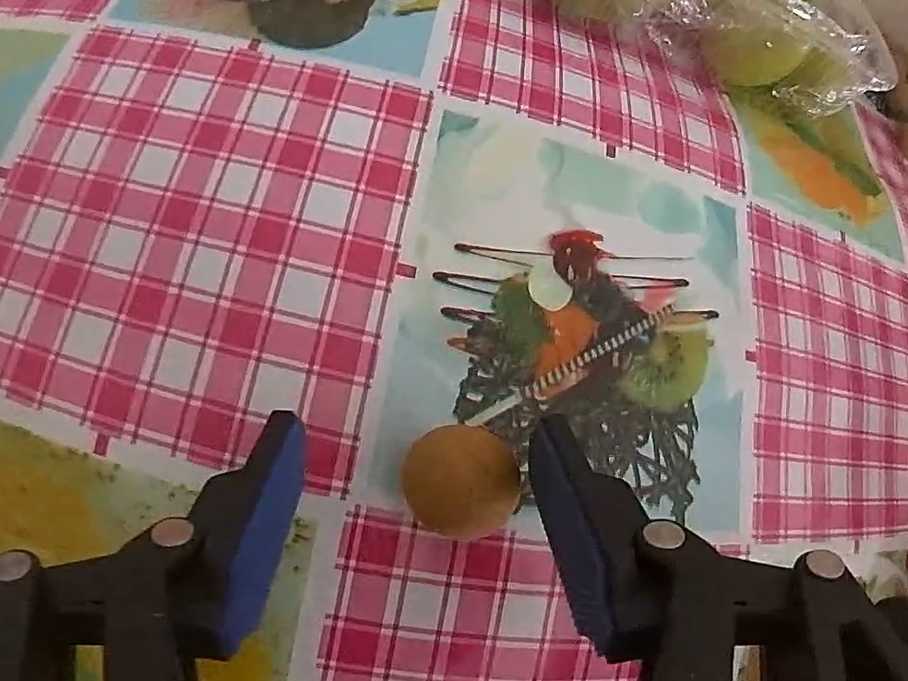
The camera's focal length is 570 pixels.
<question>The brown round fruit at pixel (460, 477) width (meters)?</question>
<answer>0.025 m</answer>
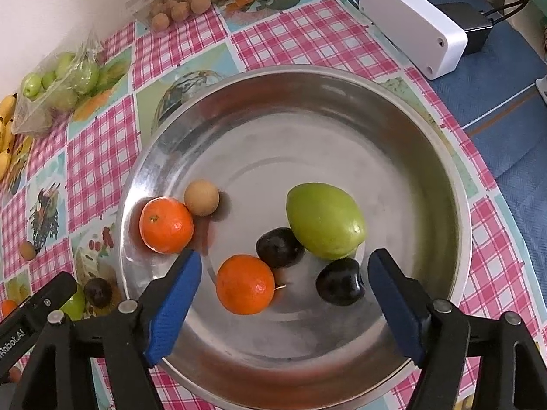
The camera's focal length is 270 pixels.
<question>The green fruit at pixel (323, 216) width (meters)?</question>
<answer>0.039 m</answer>
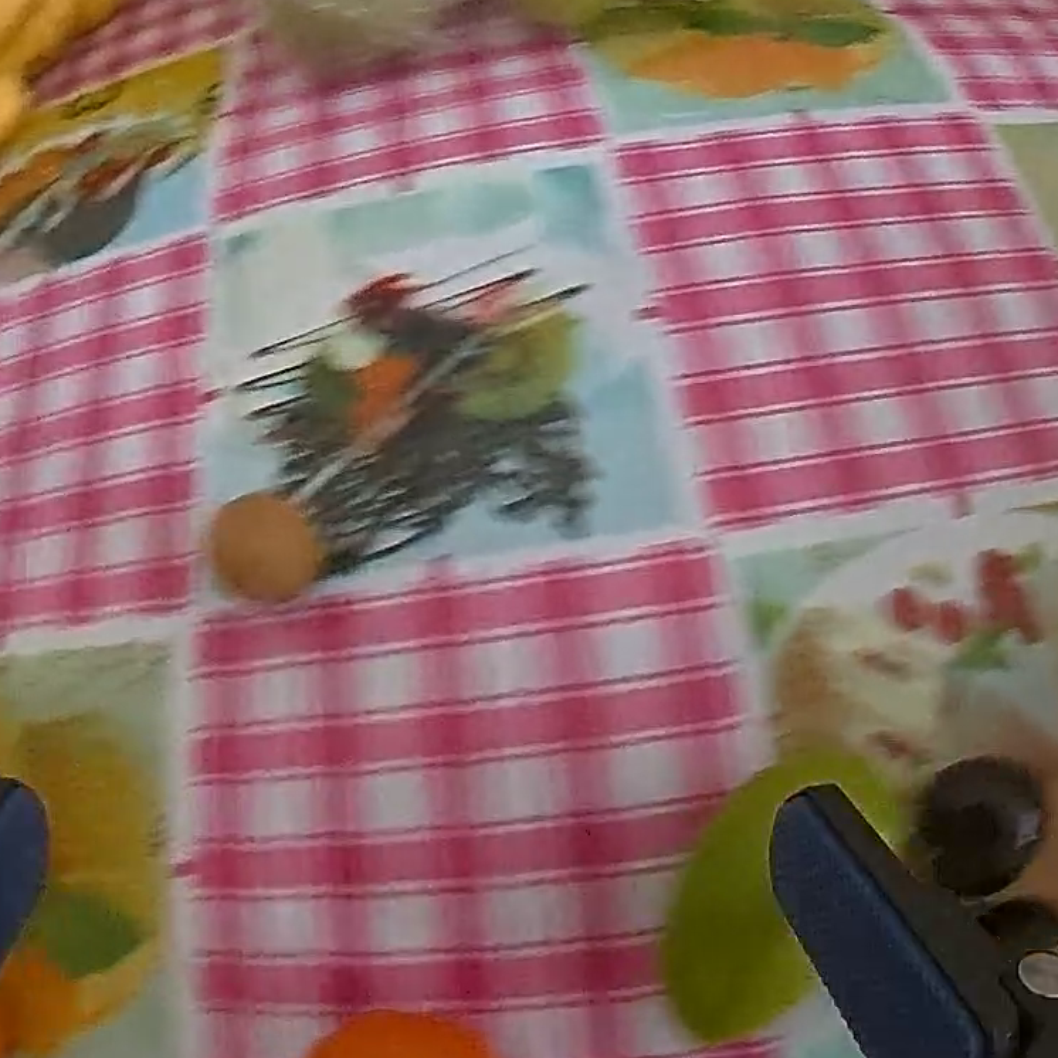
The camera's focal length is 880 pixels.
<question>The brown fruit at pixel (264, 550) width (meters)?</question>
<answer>0.024 m</answer>
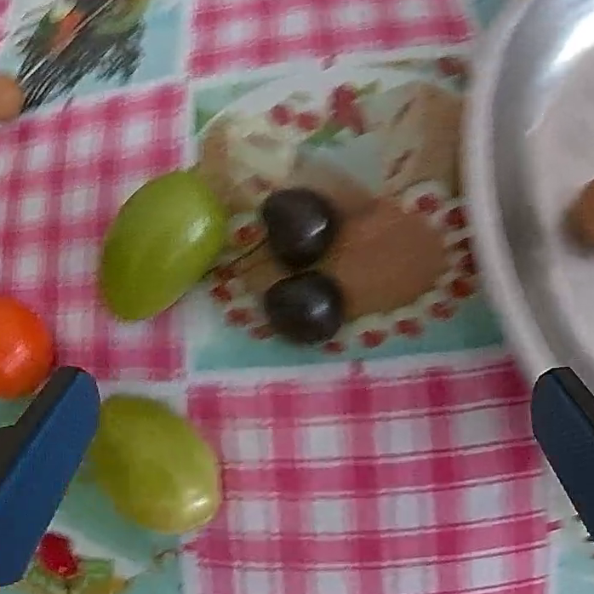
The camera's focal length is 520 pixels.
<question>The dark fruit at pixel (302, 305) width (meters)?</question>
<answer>0.025 m</answer>
